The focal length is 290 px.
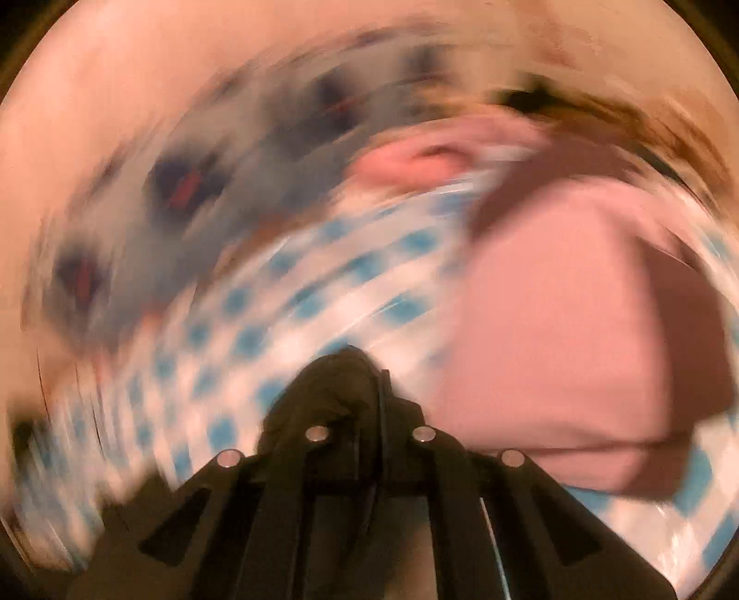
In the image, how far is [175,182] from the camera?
0.585 meters

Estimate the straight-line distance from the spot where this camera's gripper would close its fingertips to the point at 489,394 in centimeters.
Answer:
8.9

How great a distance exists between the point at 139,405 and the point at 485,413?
0.655 metres

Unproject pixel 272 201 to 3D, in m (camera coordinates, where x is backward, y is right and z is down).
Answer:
(-0.739, -0.282, -0.307)

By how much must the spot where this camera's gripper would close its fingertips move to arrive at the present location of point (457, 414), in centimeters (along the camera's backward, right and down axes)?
(-5.1, 5.9, 3.6)

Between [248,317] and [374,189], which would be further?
[374,189]

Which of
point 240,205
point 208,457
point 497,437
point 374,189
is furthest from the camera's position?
point 240,205

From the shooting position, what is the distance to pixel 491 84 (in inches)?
31.84

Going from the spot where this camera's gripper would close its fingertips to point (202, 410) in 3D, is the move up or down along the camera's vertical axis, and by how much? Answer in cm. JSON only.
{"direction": "down", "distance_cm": 13.6}

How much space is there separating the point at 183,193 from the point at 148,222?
134 millimetres

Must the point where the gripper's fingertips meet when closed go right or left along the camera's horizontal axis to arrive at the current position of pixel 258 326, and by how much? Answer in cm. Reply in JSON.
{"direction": "left", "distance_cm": 19.3}

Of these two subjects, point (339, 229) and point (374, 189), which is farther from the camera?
point (374, 189)

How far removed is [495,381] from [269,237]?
2.236 feet

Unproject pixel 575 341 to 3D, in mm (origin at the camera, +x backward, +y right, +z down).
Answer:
(-146, 130, 21)

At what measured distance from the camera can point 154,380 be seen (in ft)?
1.530

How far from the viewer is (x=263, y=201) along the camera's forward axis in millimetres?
728

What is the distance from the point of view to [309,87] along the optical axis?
61.3 centimetres

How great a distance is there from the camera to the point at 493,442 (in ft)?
0.541

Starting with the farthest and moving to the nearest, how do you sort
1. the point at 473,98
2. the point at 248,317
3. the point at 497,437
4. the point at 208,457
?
the point at 473,98, the point at 248,317, the point at 208,457, the point at 497,437

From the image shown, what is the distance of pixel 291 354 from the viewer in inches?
16.07

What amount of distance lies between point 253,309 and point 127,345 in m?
0.560

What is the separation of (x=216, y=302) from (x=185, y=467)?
1.063 feet

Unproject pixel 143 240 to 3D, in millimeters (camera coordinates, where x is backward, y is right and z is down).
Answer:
(-600, -647, -196)

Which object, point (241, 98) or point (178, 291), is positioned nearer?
point (241, 98)

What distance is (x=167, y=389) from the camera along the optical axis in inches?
17.71

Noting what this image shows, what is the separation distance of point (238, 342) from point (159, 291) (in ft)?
1.599

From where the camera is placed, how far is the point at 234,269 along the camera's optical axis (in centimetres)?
53.4
